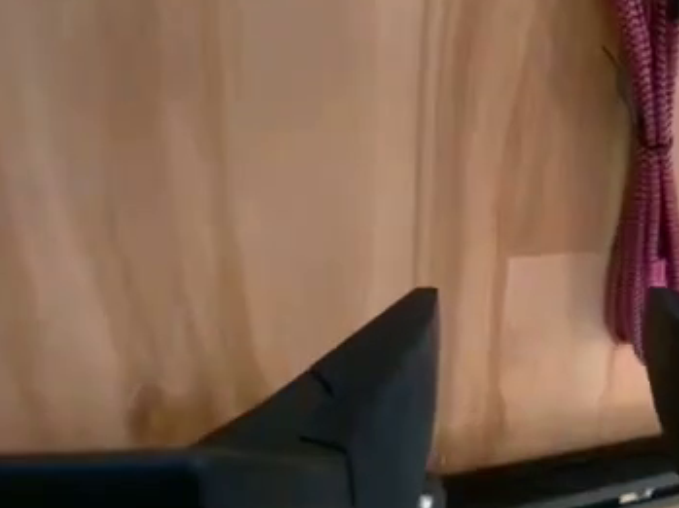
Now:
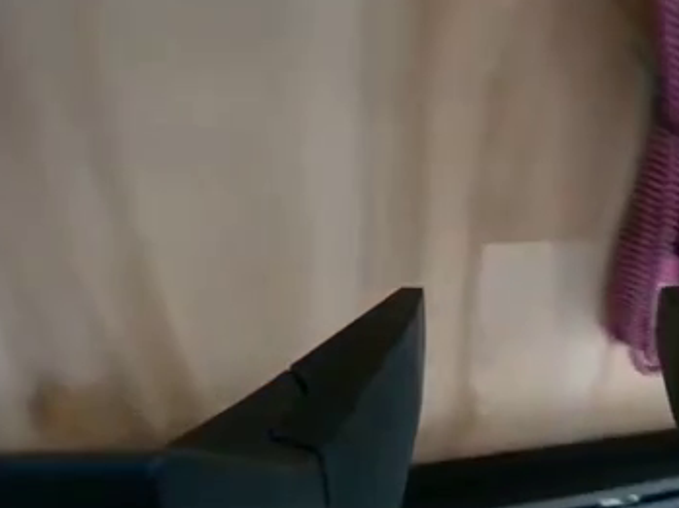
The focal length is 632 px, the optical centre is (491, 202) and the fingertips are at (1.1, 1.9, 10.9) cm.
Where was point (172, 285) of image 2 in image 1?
[258, 300]
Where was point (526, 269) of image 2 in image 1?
[543, 280]
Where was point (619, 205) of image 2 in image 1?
[615, 220]
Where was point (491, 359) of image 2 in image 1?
[516, 366]
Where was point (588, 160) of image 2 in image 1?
[587, 180]
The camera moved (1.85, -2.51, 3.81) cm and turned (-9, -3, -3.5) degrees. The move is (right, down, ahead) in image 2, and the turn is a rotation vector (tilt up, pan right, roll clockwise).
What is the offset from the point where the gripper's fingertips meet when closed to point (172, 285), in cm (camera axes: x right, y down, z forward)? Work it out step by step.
Same point in image 1: (258, 300)
Lens distortion: small
Without the rotation = (258, 300) rotated by (9, 3, 3.5) degrees = (295, 186)
Shift in x = 295 − 172 = 123 px
Pixels from centre = 295 − 491 = -196 px
Depth = (focal length × move right − pixels from centre × move ahead) / shift = (632 × 1.85 − (-196) × 3.81) / 123 = (1169.2 − (-746.76)) / 123 = 1915.96 / 123 = 15.6 cm
Right of the camera = (x − centre x) × depth / focal length = (172 − 491) × 15.6 / 632 = -7.9 cm
Down from the camera = (y − centre y) × depth / focal length = (285 − 202) × 15.6 / 632 = 2.0 cm
Offset = (right, down, depth) − fingertips = (-7.9, 2.0, 15.6) − (1.1, 1.9, 10.9) = (-9.0, 0.1, 4.7) cm
Between the fingers? no
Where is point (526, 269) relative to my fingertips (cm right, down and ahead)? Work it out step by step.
Same point in image 1: (543, 280)
Lens distortion: small
Without the rotation = (543, 280) rotated by (9, 3, 3.5) degrees = (574, 185)
Shift in y = 185 − 269 = -84 px
Pixels from centre = 185 − 202 = -17 px
Depth = (focal length × move down − pixels from centre × move ahead) / shift = (632 × (-2.51) − (-17) × 3.81) / (-84) = (-1586.32 − (-64.77)) / (-84) = -1521.55 / (-84) = 18.1 cm
Right of the camera = (x − centre x) × depth / focal length = (526 − 491) × 18.1 / 632 = 1.0 cm
Down from the camera = (y − centre y) × depth / focal length = (269 − 202) × 18.1 / 632 = 1.9 cm
Offset = (right, down, depth) − fingertips = (1.0, 1.9, 18.1) − (1.1, 1.9, 10.9) = (-0.1, 0.0, 7.2) cm
Between the fingers? no
